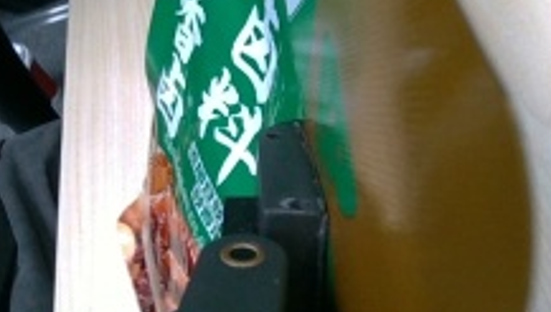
**Looking at this photo, is point [125, 252] farther from the camera than point [67, 62]? True or false?**
false

**Which one is more distant from the lens: point [326, 194] or point [491, 39]?**
point [491, 39]

**Please report the distance between the lens and point [118, 181]. Use m. Digits only.**
0.281

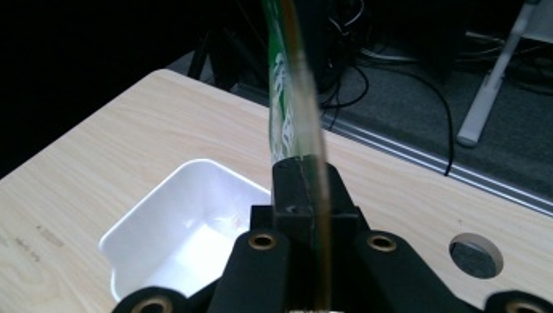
**Looking at this photo, is the tray at [167, 231] farther from the camera than point [369, 47]? True or false?**
false

**Which one is more distant from the lens: point [16, 191] or point [390, 276]?**
point [16, 191]

**Please report the distance between the lens and point [137, 308]. Use m. Digits only.**
0.056

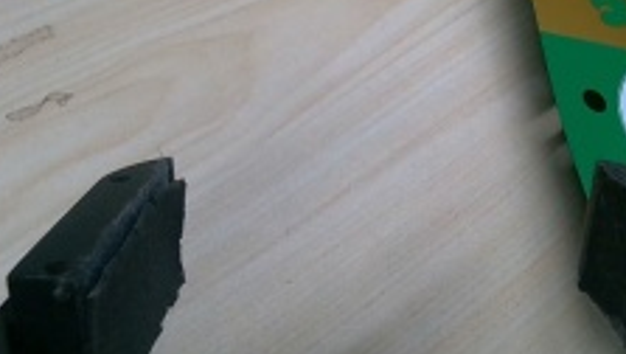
**Please report the distance between the lens and point [371, 254]. Use m. Digits only.**
0.163

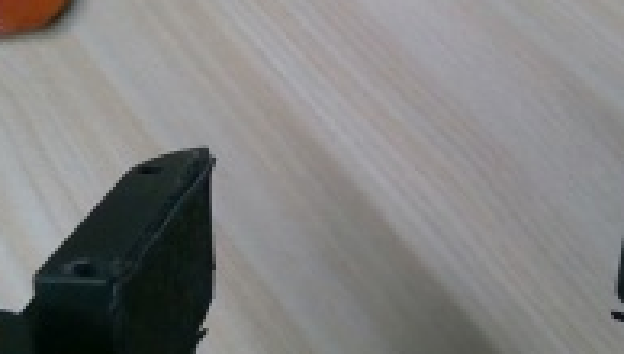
**Please report the distance between the lens and point [496, 336]. Use m. Digits only.**
0.137

